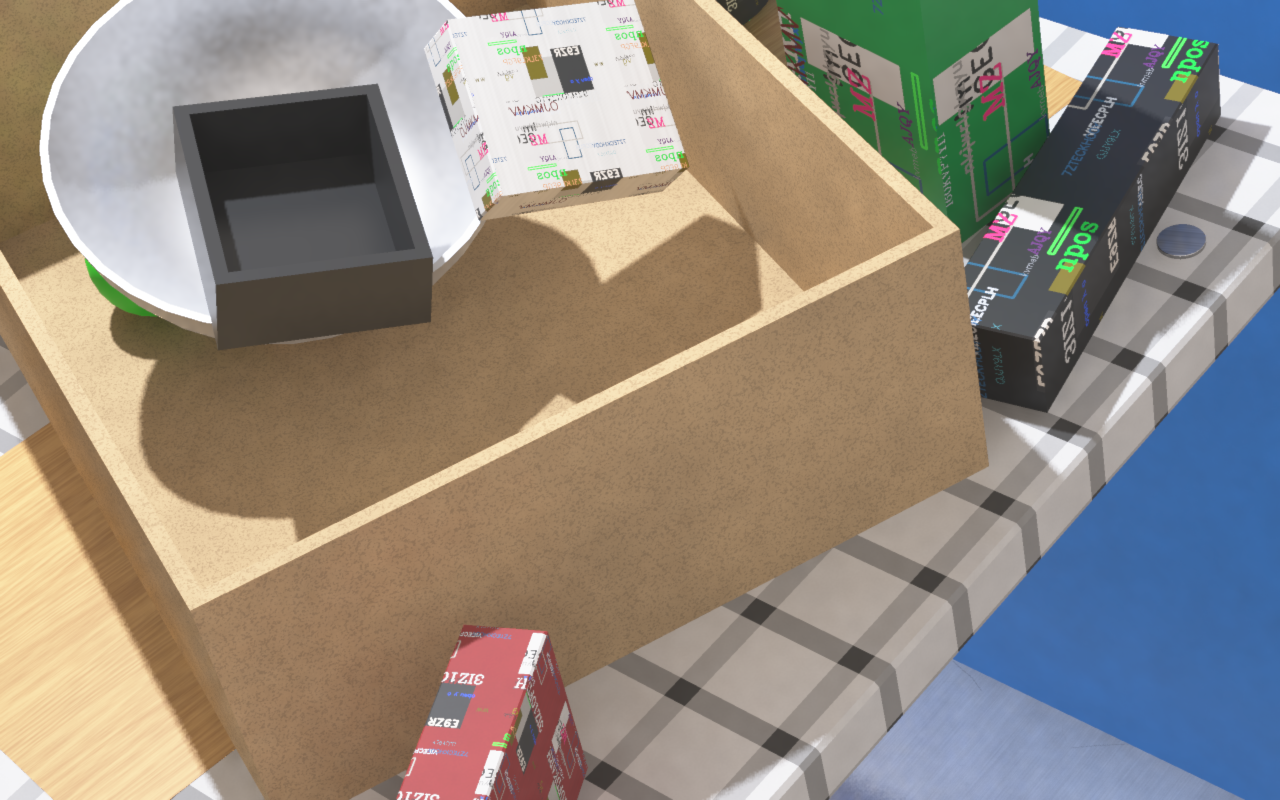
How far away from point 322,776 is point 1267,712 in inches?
43.08

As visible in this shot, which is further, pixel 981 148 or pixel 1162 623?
pixel 1162 623

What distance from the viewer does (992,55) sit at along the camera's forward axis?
1126mm

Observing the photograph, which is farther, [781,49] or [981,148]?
[781,49]

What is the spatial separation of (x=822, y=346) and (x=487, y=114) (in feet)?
0.623

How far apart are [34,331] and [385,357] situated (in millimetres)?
179

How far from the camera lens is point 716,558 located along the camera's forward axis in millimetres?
1030

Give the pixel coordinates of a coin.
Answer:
(1181, 241)

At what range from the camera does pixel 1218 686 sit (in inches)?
77.15

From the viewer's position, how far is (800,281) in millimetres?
1159

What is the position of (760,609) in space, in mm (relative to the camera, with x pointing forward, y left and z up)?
(1042, -45, -78)

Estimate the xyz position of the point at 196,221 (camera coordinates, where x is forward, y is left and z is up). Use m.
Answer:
(1.079, 0.171, 0.069)

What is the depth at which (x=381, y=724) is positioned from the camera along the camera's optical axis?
99.6 cm

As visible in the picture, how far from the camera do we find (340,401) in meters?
1.162

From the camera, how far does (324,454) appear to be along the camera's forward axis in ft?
3.740

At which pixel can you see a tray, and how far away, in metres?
(301, 216), 1.118 metres

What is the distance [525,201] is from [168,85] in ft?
0.614

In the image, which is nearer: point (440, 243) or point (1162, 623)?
point (440, 243)

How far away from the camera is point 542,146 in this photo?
1.108m
